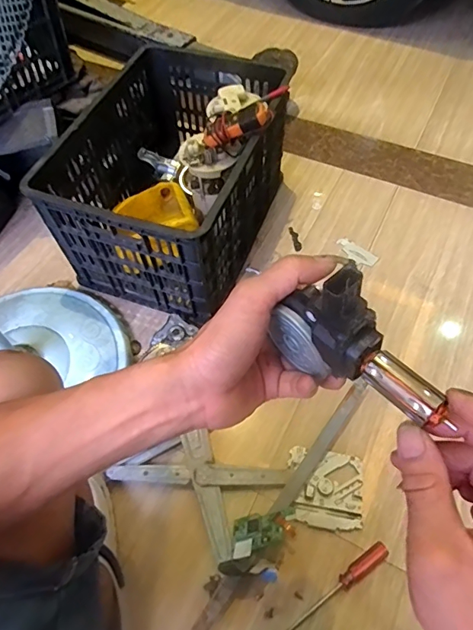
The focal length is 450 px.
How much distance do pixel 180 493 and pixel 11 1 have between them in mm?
688

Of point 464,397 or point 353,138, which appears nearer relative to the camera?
point 464,397

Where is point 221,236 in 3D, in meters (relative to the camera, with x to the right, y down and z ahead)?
(-0.027, -0.137, 0.773)

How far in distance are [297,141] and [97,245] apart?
65.1 cm

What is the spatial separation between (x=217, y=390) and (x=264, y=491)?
1.677ft

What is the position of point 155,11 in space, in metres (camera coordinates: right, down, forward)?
(-0.309, -1.153, 1.663)

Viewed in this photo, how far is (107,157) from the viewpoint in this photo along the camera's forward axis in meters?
0.96

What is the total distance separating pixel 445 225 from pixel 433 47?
75.8 centimetres

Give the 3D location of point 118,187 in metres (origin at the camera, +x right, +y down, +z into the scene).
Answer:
(-0.272, -0.293, 1.020)

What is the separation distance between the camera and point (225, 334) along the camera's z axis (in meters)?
0.28

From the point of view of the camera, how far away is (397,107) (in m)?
1.25

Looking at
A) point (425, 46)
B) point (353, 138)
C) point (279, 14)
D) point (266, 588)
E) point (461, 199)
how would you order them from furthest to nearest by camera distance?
point (279, 14), point (425, 46), point (353, 138), point (461, 199), point (266, 588)

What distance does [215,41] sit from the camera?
147.4 centimetres

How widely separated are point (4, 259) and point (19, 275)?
2.62 inches

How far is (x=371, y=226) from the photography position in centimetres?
102.4

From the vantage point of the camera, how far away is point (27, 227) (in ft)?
3.53

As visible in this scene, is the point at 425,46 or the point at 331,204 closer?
the point at 331,204

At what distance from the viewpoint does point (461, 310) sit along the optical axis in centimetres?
90.4

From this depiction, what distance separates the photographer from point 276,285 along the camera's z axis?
282 mm

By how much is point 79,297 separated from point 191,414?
70.8cm

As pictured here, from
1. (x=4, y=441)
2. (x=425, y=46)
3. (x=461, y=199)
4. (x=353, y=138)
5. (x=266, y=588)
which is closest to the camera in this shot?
(x=4, y=441)

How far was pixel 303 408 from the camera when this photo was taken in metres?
0.81

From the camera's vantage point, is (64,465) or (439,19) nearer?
(64,465)
